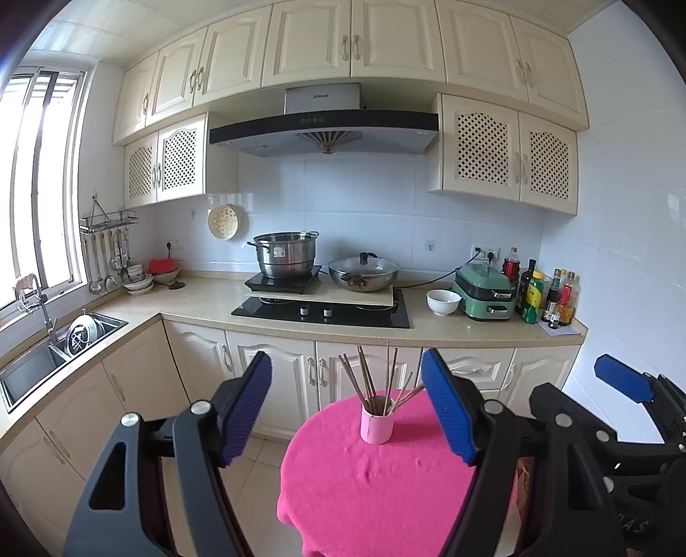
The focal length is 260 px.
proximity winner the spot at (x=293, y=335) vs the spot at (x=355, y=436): the spot at (x=355, y=436)
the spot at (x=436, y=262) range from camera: 1.38 meters
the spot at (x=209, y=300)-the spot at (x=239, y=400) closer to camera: the spot at (x=239, y=400)
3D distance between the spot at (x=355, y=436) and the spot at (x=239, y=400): 0.62 meters
